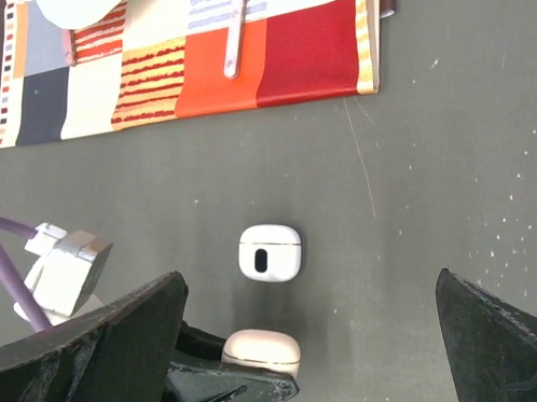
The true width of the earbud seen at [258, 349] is 2.4 cm.
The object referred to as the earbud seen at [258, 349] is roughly 5.2 cm long.
